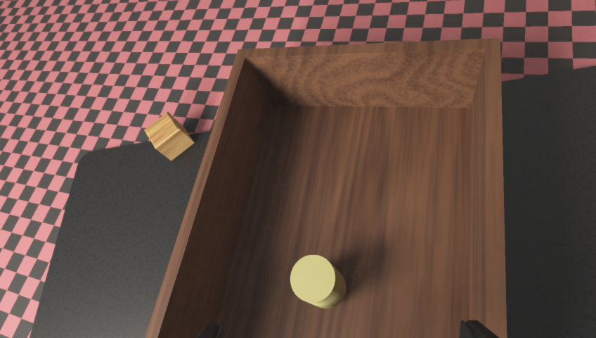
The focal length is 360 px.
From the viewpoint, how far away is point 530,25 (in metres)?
0.286

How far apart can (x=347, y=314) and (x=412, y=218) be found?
7.6cm

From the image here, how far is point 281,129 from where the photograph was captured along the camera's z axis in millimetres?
303

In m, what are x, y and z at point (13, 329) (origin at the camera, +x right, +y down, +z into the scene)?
(-0.233, 0.132, 0.297)

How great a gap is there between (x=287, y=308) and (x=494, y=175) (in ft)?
0.493

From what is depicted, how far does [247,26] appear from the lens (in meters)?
0.374

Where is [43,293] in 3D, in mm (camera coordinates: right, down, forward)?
(-212, 103, 302)

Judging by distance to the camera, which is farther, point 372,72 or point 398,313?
point 372,72

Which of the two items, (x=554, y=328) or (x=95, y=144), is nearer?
(x=554, y=328)

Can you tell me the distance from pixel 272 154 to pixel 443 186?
0.132m

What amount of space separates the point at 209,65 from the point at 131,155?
0.116m

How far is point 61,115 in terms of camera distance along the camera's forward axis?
0.395 meters

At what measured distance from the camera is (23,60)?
0.461 meters

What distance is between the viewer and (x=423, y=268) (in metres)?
0.229

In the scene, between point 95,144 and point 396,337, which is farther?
point 95,144

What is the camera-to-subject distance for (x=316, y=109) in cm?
30.2

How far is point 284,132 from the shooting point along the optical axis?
0.301 meters
